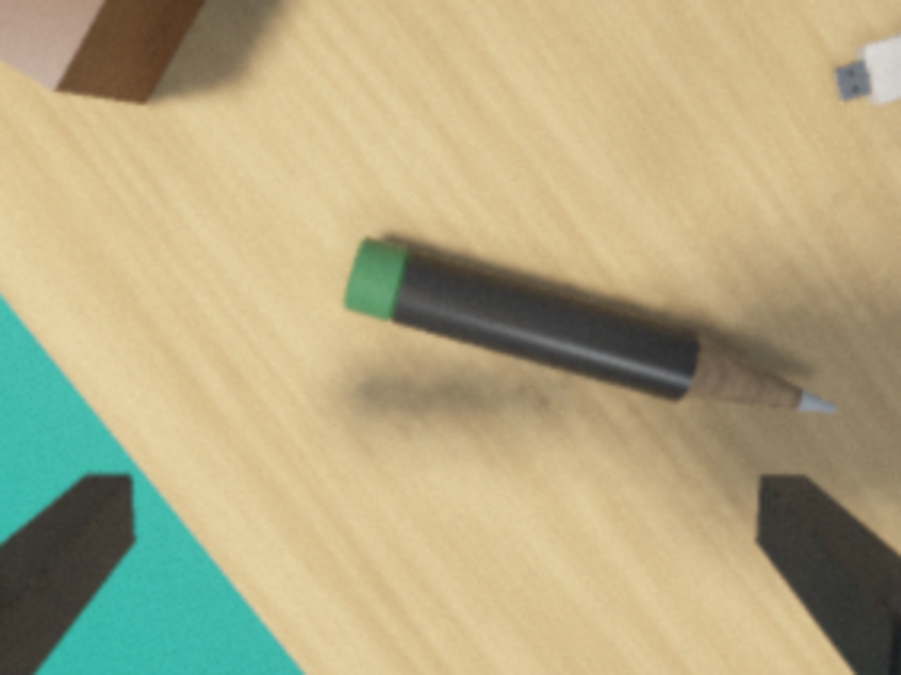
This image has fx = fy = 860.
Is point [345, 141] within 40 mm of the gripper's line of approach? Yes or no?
no
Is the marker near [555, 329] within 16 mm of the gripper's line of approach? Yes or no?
no
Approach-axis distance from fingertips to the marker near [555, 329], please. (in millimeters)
around 48 mm
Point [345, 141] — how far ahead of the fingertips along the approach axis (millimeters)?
around 65 mm
